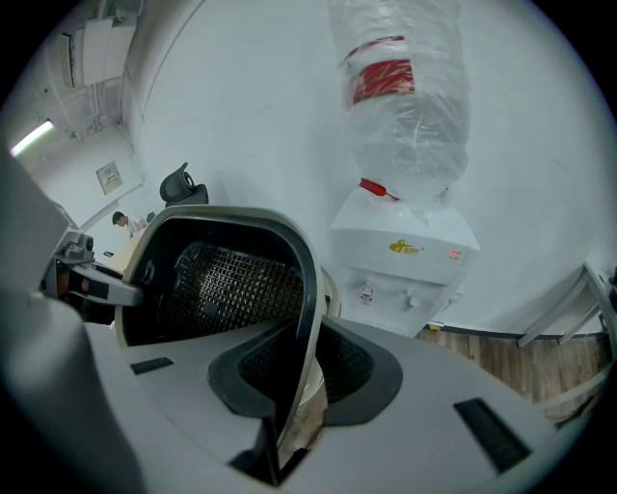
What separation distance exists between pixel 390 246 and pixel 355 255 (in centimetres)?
7.7

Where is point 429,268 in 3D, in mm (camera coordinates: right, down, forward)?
(224, 43, 223)

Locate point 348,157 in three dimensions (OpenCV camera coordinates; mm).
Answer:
(132, -290, 430)

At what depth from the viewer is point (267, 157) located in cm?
57.9

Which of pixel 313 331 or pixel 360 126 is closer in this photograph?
pixel 313 331

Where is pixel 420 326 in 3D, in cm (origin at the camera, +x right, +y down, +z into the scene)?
(36.8, 26.6, 37.1)

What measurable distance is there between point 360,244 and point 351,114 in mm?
256

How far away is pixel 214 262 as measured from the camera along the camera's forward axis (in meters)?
0.157

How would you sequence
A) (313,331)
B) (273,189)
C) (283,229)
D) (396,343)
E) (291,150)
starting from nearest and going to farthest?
(396,343) → (313,331) → (283,229) → (291,150) → (273,189)

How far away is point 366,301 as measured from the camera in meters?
0.425

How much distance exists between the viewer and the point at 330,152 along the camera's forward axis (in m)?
0.451

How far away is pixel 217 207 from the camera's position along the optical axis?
0.434ft

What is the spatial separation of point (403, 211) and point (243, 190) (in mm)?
811

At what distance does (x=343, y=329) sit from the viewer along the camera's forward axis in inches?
3.10

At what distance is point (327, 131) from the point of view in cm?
41.1

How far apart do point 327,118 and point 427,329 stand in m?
1.122

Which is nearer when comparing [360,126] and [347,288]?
[360,126]

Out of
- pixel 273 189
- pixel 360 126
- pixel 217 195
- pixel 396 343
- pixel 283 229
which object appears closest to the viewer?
pixel 396 343

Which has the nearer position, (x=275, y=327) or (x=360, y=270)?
(x=275, y=327)

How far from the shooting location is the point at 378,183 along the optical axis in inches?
11.06

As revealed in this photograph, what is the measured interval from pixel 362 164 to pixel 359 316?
494 mm

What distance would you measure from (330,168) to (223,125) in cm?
62.6

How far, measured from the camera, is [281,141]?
0.504 meters
